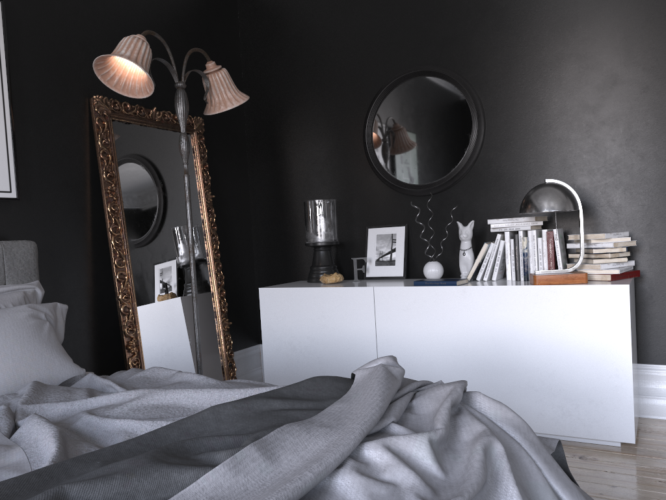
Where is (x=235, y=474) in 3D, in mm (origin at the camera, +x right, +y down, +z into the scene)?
(-214, 467, 1263)

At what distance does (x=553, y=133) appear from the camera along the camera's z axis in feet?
12.3

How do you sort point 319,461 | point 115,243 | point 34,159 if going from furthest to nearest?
1. point 115,243
2. point 34,159
3. point 319,461

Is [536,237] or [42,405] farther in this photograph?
[536,237]

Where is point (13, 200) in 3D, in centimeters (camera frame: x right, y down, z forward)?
(-176, -33, 317)

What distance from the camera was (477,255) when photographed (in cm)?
404

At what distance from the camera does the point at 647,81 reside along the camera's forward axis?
346cm

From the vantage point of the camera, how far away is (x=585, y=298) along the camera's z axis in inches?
122

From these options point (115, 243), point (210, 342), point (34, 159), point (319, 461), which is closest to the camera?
point (319, 461)

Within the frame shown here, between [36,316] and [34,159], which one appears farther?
[34,159]

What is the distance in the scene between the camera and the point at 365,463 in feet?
4.61

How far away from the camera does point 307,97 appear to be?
464 cm

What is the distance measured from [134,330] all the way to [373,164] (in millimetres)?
2059

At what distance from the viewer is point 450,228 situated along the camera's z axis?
4120mm

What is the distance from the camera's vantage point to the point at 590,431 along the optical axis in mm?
3127

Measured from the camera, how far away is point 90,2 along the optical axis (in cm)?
364

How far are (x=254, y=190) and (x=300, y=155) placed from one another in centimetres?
55

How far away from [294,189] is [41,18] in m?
2.13

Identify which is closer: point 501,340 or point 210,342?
point 501,340

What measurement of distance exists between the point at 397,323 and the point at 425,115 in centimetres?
153

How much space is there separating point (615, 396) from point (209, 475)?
100 inches

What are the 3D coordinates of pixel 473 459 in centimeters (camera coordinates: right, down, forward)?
(35, 50, 145)

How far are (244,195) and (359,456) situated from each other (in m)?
3.74
